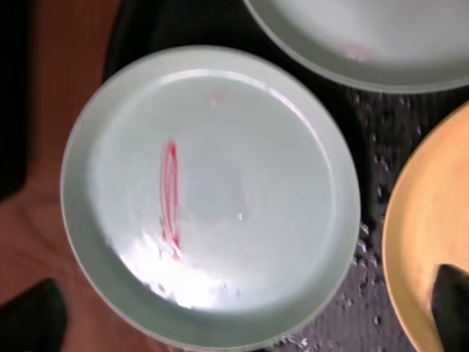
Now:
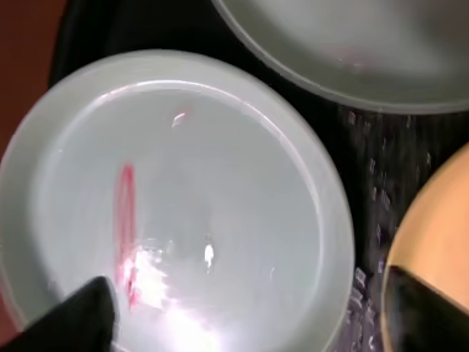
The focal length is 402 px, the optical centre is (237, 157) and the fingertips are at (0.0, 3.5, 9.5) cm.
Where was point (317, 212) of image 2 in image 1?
[330, 176]
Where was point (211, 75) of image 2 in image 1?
[242, 66]
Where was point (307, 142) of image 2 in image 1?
[321, 119]
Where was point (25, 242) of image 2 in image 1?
[85, 208]
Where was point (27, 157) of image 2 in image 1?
[87, 138]
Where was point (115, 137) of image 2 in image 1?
[160, 119]
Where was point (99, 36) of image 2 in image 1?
[144, 36]
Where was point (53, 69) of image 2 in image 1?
[106, 66]
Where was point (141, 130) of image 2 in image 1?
[182, 112]
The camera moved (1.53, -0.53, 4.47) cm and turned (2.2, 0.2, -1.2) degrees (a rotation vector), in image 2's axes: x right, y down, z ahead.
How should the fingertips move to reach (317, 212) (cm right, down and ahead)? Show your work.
In image 1: (330, 176)
Lens distortion: small
Without the rotation = (330, 176) rotated by (-2.2, -0.2, 1.2) degrees = (328, 193)
Shift in y = 193 - 212 = -19 px
Pixels from centre = 193 - 157 = 36 px
Depth = (focal length × move down - pixels from centre × move ahead) / shift = (402 × (-0.53) - 36 × 4.47) / (-19) = (-213.06 - 160.92) / (-19) = -373.98 / (-19) = 19.7 cm
Right of the camera = (x - centre x) × depth / focal length = (317 - 237) × 19.7 / 402 = 3.9 cm
Down from the camera = (y - centre y) × depth / focal length = (212 - 157) × 19.7 / 402 = 2.7 cm
From the fingertips = (right, down, depth) - fingertips = (3.9, 2.7, 19.7) - (0.0, 3.5, 9.5) = (3.9, -0.8, 10.2) cm
Would closing now pinch that exact spot? no
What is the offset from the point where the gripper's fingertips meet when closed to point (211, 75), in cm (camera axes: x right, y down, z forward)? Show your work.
In image 1: (242, 66)
Lens distortion: small
Without the rotation = (242, 66) rotated by (-2.2, -0.2, 1.2) degrees = (242, 82)
Shift in x = 242 - 211 = 31 px
Pixels from centre = 242 - 237 = 5 px
Depth = (focal length × move right - pixels from centre × move ahead) / shift = (402 × 1.53 - 5 × 4.47) / 31 = (615.06 - 22.35) / 31 = 592.71 / 31 = 19.1 cm
Right of the camera = (x - centre x) × depth / focal length = (211 - 237) × 19.1 / 402 = -1.2 cm
Down from the camera = (y - centre y) × depth / focal length = (75 - 157) × 19.1 / 402 = -3.9 cm
From the fingertips = (right, down, depth) - fingertips = (-1.2, -3.9, 19.1) - (0.0, 3.5, 9.5) = (-1.2, -7.4, 9.6) cm
Would closing now pinch that exact spot? no
